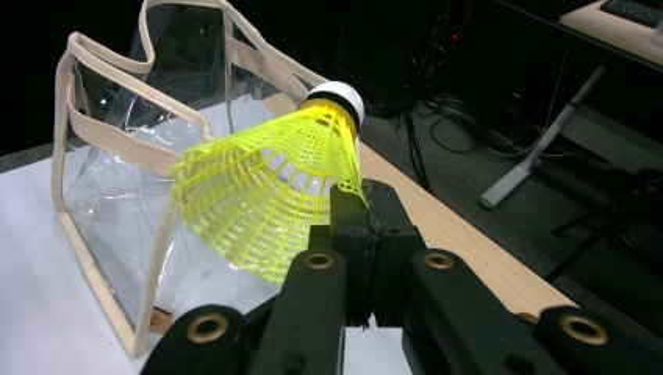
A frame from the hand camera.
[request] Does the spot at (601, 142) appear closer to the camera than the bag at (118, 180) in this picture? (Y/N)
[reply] N.
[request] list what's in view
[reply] A gripper, a yellow shuttlecock, a clear bag with beige trim, a tabletop, some cables on the floor, and part of another desk with a keyboard.
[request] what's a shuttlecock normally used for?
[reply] It's hit back and forth over a net with rackets in badminton.
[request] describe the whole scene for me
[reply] A black gripper is at a yellow shuttlecock with a white cork end, in front of a clear bag with beige edging on a white surface with a wood-look strip. Behind it is a dark floor with loose black cables. Another desk with a light metal leg and part of a keyboard shows at the upper right.
